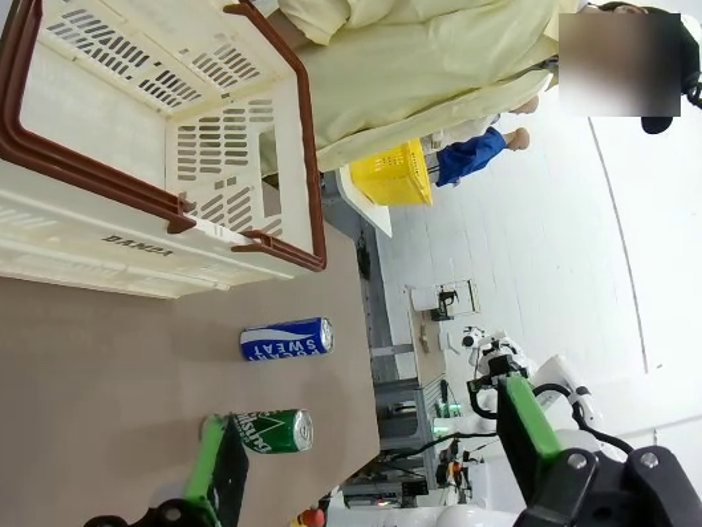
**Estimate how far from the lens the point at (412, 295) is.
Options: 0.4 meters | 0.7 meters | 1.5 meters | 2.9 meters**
2.9 meters

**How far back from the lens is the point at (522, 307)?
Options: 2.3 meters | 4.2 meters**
4.2 meters

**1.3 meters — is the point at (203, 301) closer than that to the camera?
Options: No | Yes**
Yes

